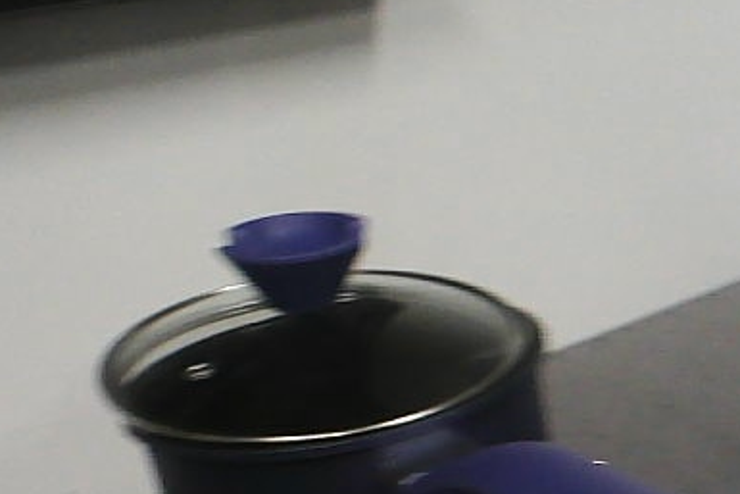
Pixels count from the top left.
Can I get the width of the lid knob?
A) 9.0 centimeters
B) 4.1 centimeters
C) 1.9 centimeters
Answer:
B) 4.1 centimeters
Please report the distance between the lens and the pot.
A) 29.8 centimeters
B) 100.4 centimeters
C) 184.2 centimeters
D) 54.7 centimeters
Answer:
A) 29.8 centimeters
